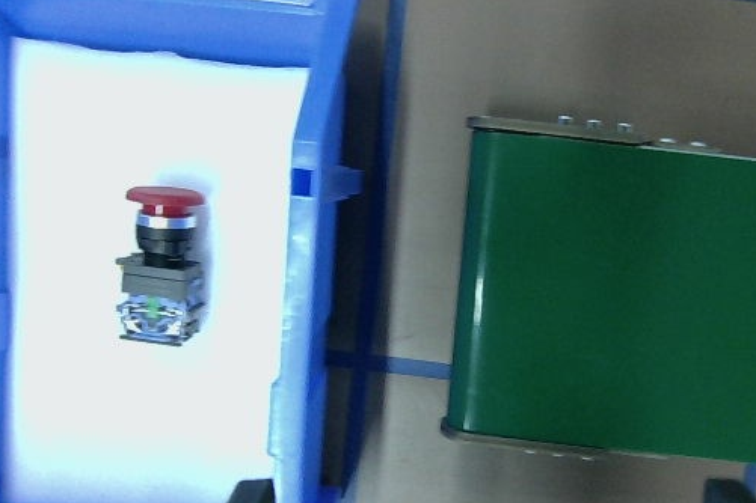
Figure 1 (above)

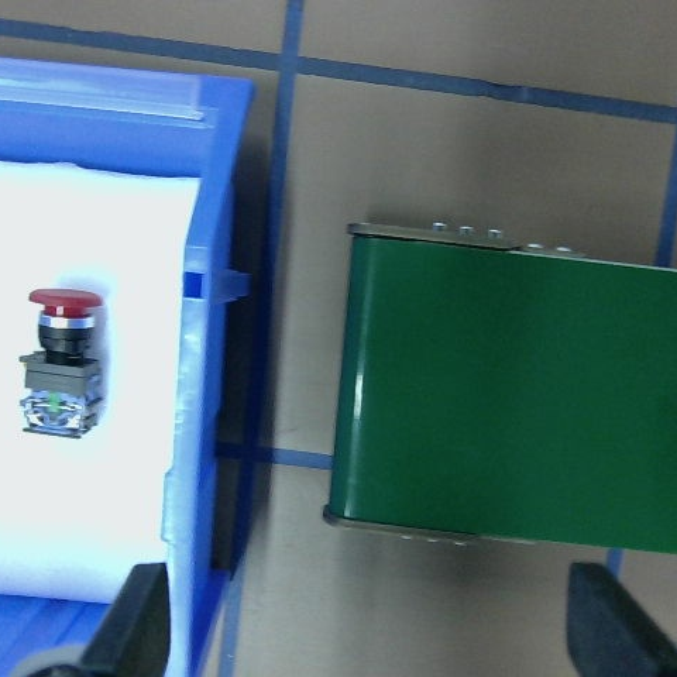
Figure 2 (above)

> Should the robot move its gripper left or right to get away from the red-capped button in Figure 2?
right
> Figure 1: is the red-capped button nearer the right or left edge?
left
